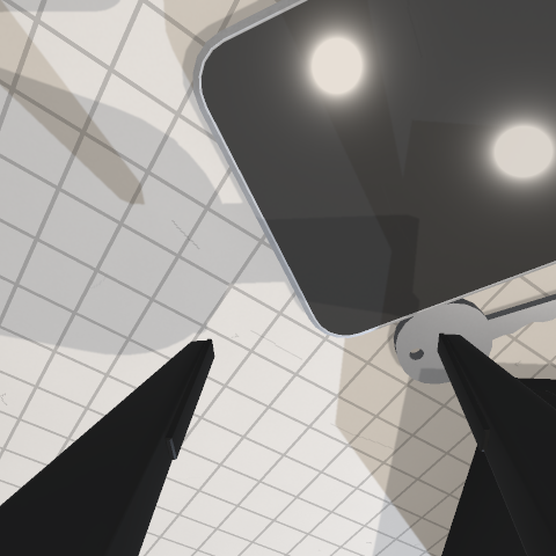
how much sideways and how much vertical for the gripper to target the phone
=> Right by 0.03m, then up by 0.04m
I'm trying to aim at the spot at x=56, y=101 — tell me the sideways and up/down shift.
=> Left by 0.06m, then up by 0.05m
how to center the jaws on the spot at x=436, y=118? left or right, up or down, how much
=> Right by 0.02m, then up by 0.05m
